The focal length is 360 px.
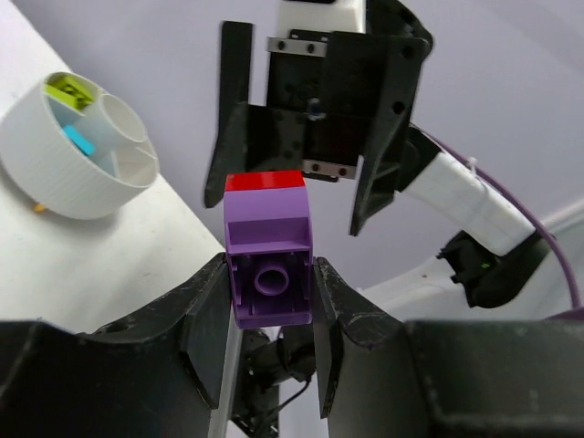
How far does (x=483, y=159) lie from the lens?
0.70m

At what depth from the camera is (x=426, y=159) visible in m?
0.34

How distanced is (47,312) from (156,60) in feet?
1.55

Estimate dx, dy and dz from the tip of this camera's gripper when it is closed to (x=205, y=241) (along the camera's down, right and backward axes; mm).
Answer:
(19, -144, -527)

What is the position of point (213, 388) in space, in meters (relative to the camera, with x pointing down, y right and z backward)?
(0.048, -0.021, -0.104)

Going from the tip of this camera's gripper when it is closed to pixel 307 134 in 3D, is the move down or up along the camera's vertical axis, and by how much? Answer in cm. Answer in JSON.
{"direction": "up", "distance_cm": 7.9}

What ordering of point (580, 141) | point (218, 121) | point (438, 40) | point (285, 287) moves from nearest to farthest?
point (285, 287), point (218, 121), point (438, 40), point (580, 141)

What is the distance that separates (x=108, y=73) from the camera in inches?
24.84

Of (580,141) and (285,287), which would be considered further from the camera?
(580,141)

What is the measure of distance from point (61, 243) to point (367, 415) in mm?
410

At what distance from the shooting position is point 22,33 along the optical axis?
516mm

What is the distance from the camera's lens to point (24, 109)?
336 millimetres

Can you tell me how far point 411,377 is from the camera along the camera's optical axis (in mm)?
39

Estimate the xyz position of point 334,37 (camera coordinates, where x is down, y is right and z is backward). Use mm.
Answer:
(-113, 30, -219)

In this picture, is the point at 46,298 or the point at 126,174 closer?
the point at 46,298

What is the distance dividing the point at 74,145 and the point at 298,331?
362mm

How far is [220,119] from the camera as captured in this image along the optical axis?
0.707ft

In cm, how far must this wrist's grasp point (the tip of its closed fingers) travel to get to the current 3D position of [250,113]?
13.3

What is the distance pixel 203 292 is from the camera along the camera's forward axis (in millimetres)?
100

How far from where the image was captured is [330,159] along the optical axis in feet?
0.86

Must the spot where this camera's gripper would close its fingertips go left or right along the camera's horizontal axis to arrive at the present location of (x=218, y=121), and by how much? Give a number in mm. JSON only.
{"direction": "left", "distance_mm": 35}

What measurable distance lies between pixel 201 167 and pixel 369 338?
0.68 m

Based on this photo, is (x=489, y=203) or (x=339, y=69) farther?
(x=489, y=203)

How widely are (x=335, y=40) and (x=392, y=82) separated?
0.150ft

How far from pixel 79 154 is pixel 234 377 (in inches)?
13.98

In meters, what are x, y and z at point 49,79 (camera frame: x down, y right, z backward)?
(-0.145, -0.239, -0.359)

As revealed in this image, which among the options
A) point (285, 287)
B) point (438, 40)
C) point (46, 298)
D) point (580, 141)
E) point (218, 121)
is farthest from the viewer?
point (580, 141)
